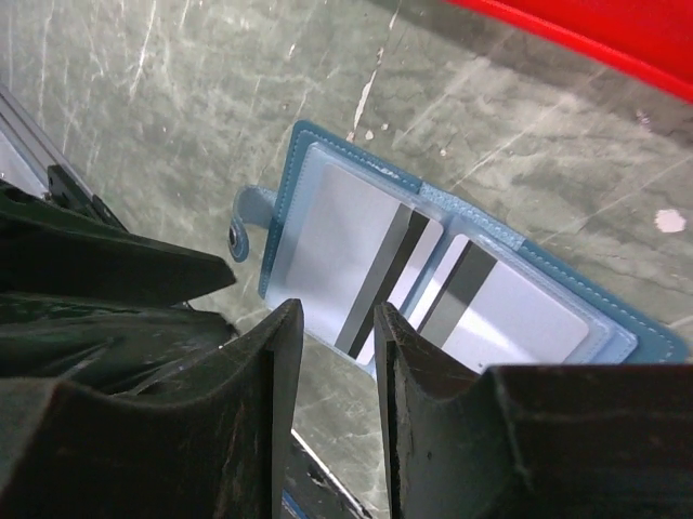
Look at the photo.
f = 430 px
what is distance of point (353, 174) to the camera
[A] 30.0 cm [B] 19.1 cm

B

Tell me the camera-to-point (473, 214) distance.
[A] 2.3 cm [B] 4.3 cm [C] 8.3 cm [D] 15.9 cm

D

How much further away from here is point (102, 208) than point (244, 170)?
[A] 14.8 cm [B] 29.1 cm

A

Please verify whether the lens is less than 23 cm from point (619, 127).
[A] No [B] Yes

B

